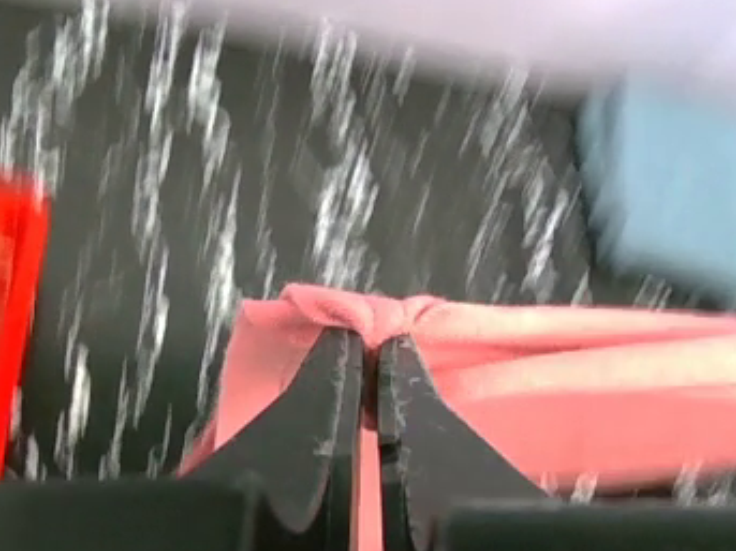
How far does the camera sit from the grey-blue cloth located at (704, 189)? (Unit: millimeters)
917

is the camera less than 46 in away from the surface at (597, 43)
yes

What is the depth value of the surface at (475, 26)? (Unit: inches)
34.5

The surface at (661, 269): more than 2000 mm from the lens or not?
no

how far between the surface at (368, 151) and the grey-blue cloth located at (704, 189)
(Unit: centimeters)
38.4

